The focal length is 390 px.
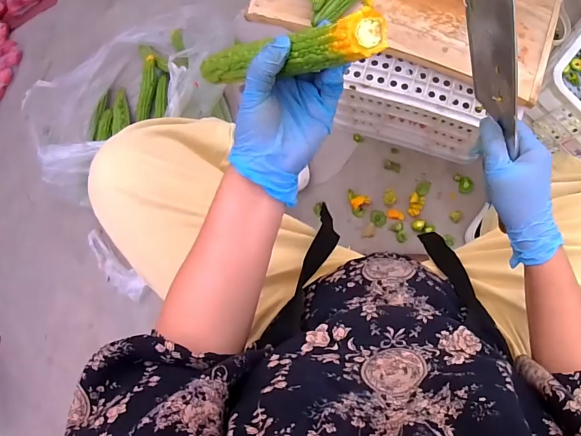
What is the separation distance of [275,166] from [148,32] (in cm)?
114.5

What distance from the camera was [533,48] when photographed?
51.4 centimetres

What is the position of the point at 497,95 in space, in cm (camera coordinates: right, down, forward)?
(16.6, -11.0, 28.7)

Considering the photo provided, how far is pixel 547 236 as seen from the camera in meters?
0.290

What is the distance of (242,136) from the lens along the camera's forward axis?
31.2cm

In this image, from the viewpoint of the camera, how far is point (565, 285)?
0.283 meters

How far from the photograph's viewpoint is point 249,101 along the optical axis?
0.960 ft

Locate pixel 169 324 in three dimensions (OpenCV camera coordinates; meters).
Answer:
(-0.118, 0.094, 0.349)

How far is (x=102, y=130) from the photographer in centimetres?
119.3

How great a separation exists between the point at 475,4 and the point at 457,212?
25.42 inches

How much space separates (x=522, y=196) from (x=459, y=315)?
0.133 m

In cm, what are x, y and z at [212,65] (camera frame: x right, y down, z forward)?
(-8.0, -14.4, 35.0)

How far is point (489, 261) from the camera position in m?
0.450

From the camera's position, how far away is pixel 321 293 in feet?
1.278

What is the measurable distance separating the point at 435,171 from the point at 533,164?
600mm

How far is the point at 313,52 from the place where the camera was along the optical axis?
254 mm
